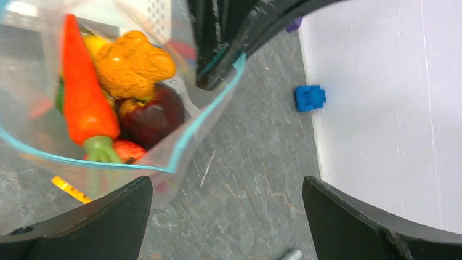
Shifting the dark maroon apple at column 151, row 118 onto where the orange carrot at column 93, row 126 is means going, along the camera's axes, 38 mm to the left, 11 mm down and 40 mm back.
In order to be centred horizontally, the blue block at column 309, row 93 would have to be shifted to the left.
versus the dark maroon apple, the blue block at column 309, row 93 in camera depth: farther
